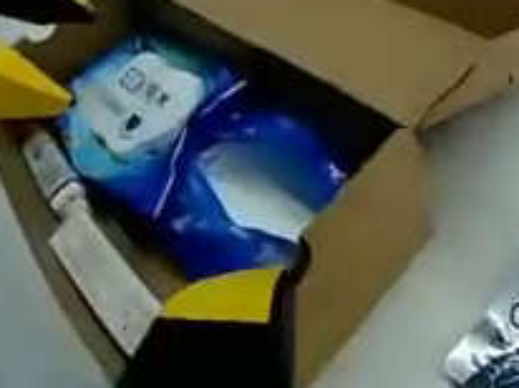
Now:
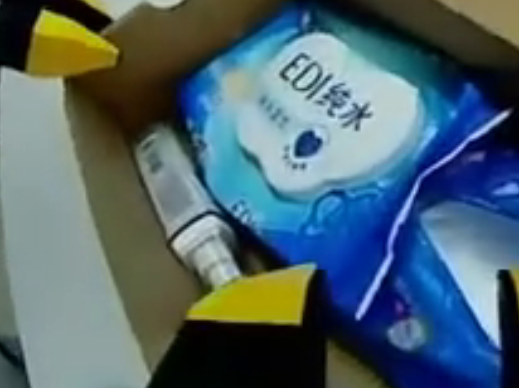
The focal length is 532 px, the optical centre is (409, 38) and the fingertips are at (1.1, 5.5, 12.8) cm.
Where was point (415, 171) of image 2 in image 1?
[187, 123]
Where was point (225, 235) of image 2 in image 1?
[83, 192]
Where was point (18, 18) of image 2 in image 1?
out of view
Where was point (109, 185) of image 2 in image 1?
[13, 176]
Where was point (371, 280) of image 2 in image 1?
[161, 194]
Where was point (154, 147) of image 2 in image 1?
[36, 144]
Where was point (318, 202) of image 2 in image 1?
[140, 159]
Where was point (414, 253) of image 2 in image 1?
[189, 174]
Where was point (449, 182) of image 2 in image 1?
[209, 128]
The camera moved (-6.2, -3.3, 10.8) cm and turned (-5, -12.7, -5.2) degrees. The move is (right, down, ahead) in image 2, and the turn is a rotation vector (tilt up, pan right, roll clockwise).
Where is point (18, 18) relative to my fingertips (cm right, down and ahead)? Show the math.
In image 1: out of view, so can't triangulate
Depth ~ 19.7 cm
Right of the camera ~ -18.1 cm
Down from the camera ~ -0.9 cm
From the fingertips = (right, down, depth) - fingertips = (-18.1, -0.9, 19.7) - (1.1, 5.5, 12.8) = (-19.2, -6.4, 6.9) cm
Between the fingers? no
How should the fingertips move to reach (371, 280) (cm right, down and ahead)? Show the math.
In image 1: (161, 194)
Lens distortion: large, but it mostly cancels out here
Without the rotation = (161, 194) rotated by (5, 12.7, 5.2) degrees = (287, 119)
Disparity in y = 119 - 280 = -161 px
Pixels from centre = 119 - 38 = 81 px
Depth = (focal length * move down - pixels from centre * move ahead) / disparity = (532 * (-3.3) - 81 * 10.8) / (-161) = (-1755.6 - 874.8) / (-161) = -2630.4 / (-161) = 16.3 cm
Right of the camera ~ -1.3 cm
Down from the camera ~ 8.1 cm
From the fingertips = (right, down, depth) - fingertips = (-1.3, 8.1, 16.3) - (1.1, 5.5, 12.8) = (-2.4, 2.6, 3.5) cm
Between the fingers? no
